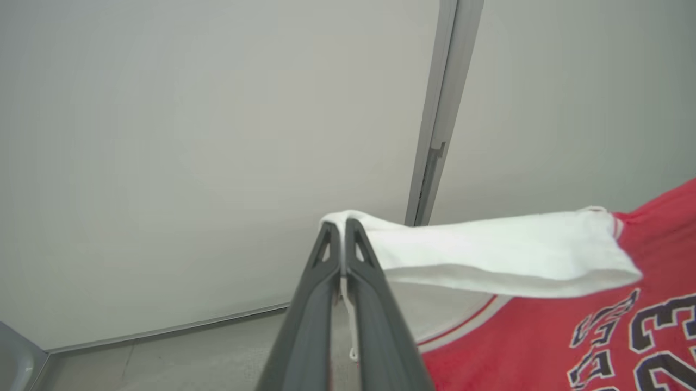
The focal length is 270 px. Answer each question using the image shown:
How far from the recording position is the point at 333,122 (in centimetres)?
46.7

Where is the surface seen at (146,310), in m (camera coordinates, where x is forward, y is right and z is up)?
(0.607, -0.472, -0.243)

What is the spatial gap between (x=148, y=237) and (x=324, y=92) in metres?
0.43

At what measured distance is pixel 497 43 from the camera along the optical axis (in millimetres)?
399

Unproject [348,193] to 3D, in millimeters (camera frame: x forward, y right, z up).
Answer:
(569, 1, 29)

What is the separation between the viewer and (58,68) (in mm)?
319

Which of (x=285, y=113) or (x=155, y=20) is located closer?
(x=155, y=20)

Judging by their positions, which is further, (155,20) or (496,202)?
(496,202)

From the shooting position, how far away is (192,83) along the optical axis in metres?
0.38

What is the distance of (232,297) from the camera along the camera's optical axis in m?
0.65

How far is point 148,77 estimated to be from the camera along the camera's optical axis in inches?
14.02

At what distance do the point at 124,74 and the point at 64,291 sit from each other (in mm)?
484

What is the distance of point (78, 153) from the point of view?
383 mm

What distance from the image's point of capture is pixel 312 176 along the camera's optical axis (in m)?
0.52

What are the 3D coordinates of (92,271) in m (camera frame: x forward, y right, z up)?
(0.507, -0.507, -0.128)

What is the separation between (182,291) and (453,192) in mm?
649

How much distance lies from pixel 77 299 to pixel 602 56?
1.13 m

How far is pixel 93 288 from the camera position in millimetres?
531

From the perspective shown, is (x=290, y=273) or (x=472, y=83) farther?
(x=290, y=273)

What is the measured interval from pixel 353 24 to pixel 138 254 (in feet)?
1.87

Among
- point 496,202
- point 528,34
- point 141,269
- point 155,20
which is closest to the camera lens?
point 155,20

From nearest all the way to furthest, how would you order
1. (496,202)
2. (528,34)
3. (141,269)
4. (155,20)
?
(155,20) < (528,34) < (141,269) < (496,202)
